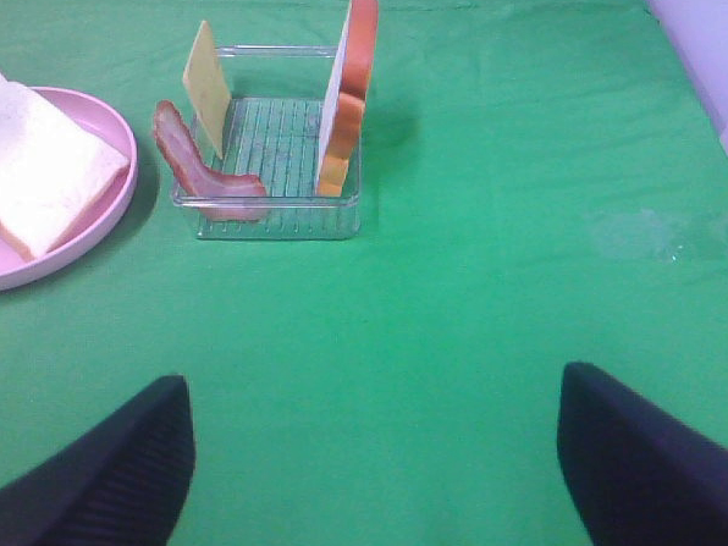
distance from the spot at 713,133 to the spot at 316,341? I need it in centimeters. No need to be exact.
40 cm.
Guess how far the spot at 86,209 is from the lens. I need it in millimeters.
465 mm.
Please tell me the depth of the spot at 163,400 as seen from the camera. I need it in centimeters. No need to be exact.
10 cm.
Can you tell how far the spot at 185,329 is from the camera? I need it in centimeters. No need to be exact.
41 cm.
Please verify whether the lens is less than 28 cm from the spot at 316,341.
No.
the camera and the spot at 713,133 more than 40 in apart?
No.
